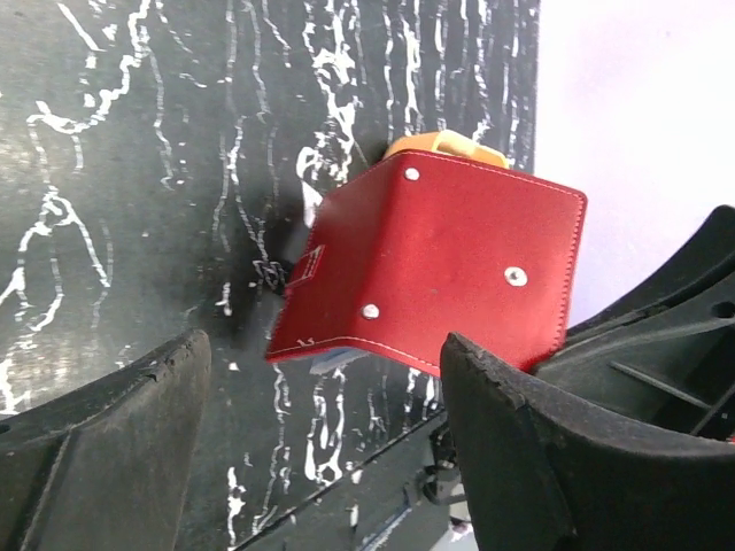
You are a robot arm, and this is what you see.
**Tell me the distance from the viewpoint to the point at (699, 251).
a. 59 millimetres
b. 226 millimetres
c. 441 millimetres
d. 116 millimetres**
b

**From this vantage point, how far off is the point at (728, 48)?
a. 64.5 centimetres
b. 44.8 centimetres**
a

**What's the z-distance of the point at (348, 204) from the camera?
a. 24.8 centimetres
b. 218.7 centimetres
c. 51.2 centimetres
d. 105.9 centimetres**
a

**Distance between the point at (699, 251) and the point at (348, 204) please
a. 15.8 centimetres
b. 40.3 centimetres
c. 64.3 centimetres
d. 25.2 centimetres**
a

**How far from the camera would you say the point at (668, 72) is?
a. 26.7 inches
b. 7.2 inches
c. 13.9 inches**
a

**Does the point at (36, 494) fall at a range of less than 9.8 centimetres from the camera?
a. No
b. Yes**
b

